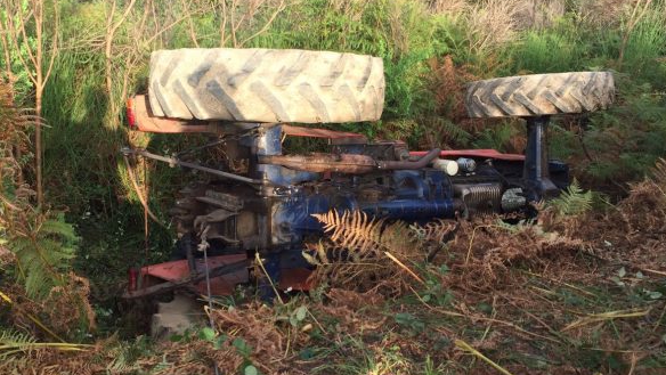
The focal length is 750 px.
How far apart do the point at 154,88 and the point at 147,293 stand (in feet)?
3.15

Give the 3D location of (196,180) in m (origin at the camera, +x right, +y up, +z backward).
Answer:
(-0.84, 0.04, -4.58)

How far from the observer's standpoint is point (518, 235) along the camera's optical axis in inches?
135

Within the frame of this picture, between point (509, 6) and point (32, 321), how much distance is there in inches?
269

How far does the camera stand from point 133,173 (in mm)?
4808

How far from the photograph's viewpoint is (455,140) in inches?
244

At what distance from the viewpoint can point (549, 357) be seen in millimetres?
2464

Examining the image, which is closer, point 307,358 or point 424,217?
point 307,358

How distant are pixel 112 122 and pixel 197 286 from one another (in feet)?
5.80

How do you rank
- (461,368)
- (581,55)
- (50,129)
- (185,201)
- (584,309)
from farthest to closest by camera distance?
1. (581,55)
2. (50,129)
3. (185,201)
4. (584,309)
5. (461,368)

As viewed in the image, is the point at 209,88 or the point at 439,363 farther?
the point at 209,88

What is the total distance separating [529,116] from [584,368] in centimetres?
246

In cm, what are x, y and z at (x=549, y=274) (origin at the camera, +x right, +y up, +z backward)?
(94, -38, -329)

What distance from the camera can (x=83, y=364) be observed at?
2518mm

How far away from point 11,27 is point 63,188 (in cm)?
151

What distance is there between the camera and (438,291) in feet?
9.97

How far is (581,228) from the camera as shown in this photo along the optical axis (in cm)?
380

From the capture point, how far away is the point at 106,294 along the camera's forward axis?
4.12 meters

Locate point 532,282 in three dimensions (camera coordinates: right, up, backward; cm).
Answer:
(84, -40, -320)

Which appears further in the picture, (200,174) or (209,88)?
(200,174)

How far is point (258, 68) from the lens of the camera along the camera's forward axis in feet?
10.7

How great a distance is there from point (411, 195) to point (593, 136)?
6.59 ft

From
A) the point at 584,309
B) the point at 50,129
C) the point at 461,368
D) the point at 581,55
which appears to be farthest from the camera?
the point at 581,55
